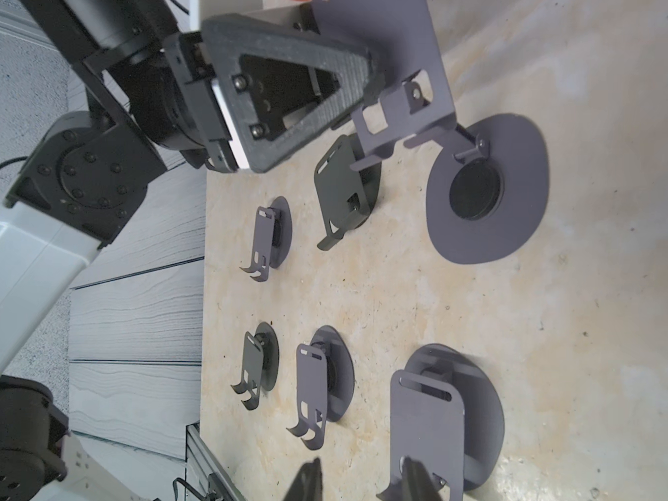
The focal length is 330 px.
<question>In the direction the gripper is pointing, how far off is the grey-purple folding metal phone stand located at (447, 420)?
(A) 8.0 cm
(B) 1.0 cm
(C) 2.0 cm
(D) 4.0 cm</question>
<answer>A</answer>
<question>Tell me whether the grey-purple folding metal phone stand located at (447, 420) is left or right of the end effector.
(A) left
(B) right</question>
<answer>B</answer>
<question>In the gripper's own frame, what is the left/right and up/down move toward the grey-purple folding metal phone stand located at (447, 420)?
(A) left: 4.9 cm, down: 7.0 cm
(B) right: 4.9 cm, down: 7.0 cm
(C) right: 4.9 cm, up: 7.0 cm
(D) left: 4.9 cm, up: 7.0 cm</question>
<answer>B</answer>
